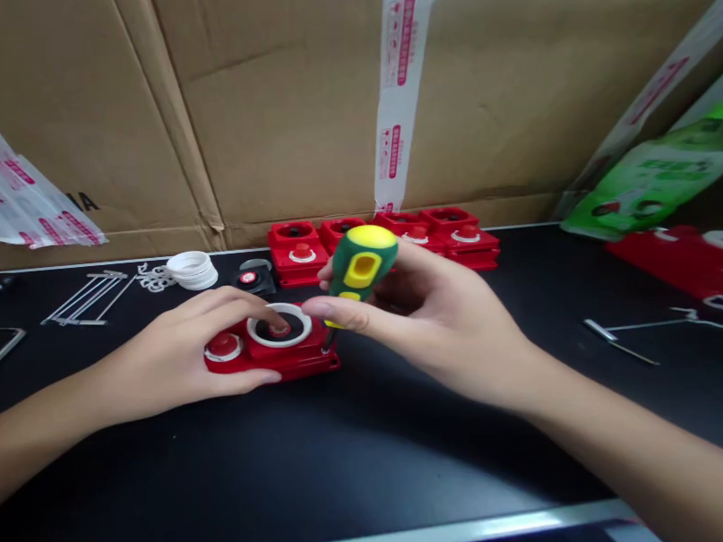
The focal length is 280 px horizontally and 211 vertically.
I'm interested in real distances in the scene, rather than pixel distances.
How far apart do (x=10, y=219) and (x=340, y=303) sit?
1.504 ft

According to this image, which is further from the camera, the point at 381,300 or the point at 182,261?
the point at 182,261

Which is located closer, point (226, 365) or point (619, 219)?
point (226, 365)

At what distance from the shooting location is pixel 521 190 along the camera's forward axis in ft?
1.67

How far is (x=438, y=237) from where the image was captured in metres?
0.42

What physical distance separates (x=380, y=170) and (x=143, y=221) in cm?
34.3

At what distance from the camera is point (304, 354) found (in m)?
0.23

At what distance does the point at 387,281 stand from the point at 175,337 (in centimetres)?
15.0

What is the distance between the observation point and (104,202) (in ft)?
0.94

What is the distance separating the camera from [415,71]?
0.31 meters

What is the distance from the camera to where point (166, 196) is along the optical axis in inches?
12.31

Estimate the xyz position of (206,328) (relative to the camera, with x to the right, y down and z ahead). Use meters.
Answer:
(-0.106, 0.054, 0.176)

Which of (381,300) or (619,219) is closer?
(381,300)

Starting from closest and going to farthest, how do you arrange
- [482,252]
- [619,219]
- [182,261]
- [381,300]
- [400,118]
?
1. [381,300]
2. [182,261]
3. [400,118]
4. [482,252]
5. [619,219]

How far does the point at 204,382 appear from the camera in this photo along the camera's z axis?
175 mm

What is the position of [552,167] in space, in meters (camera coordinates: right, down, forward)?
(0.267, -0.201, 0.492)

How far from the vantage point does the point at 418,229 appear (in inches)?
15.46

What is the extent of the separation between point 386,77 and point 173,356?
0.40 meters

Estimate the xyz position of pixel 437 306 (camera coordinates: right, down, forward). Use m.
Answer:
(0.036, 0.023, 0.157)

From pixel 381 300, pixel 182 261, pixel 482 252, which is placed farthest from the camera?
pixel 482 252

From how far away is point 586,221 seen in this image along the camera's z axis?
52.0 centimetres

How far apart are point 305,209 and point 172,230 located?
0.20 m

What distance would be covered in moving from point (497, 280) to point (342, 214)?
231 mm
